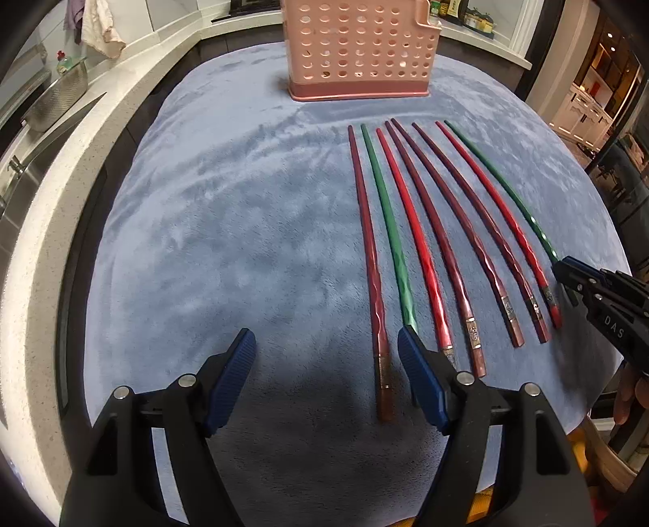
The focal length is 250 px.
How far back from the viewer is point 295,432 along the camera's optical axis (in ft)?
0.380

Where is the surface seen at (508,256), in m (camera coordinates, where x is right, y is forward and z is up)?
(0.146, 0.159, 0.006)

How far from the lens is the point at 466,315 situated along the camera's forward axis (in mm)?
142

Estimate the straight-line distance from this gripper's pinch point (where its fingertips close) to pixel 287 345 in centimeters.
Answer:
2.6

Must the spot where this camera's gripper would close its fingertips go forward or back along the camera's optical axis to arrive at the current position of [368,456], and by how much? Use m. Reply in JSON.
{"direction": "back", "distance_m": 0.022}

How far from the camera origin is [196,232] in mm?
164

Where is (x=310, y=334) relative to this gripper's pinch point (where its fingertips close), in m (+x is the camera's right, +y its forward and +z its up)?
(-0.008, 0.010, -0.007)

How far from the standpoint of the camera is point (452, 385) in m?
0.070

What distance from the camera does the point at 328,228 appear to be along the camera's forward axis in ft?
0.553

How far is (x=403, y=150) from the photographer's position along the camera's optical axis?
20.2cm

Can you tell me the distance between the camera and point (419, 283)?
0.155 m

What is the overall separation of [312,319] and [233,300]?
0.167 feet

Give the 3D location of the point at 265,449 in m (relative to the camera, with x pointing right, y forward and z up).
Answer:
(-0.034, 0.110, -0.106)

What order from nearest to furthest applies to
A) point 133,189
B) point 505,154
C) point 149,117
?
1. point 133,189
2. point 505,154
3. point 149,117

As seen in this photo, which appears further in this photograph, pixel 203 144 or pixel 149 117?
pixel 149 117

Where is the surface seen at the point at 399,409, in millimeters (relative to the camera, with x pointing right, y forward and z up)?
(43, 121, -84)

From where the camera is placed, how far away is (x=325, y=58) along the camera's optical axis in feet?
0.666

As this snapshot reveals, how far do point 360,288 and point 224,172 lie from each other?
5.86 inches

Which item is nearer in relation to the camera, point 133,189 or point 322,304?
point 322,304

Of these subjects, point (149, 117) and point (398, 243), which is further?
point (149, 117)

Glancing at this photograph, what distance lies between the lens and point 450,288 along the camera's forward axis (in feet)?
0.502

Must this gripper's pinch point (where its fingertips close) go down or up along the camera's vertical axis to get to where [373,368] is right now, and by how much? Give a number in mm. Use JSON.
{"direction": "down", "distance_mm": 26}

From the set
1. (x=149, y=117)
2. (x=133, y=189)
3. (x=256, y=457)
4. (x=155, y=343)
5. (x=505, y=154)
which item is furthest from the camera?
(x=149, y=117)

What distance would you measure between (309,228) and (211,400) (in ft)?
0.414

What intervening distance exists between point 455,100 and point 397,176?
211 mm

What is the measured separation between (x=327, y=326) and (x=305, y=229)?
66 mm

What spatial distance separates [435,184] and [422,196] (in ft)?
0.082
